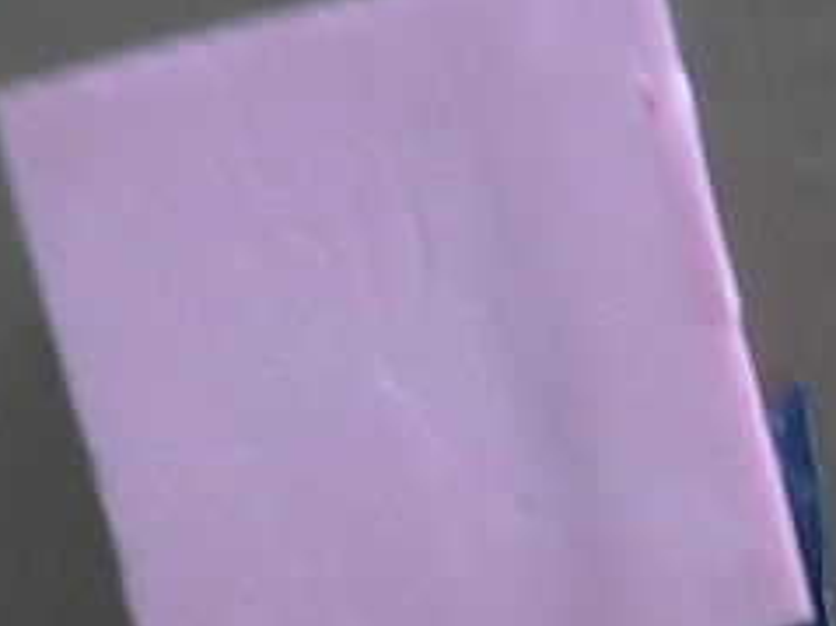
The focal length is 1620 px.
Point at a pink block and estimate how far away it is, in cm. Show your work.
Location: (404, 393)
Endpoints: (87, 440), (729, 269)
Size in pixels = sqrt((729 - 87)**2 + (440 - 269)**2) = 664 px
Real size ~ 6.0 cm
Distance = focal length * real size / size in pixels = 1620 * 6.0 / 664 = 14.6 cm
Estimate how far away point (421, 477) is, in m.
0.147
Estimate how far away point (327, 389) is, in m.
0.146
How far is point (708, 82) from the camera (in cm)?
20.3
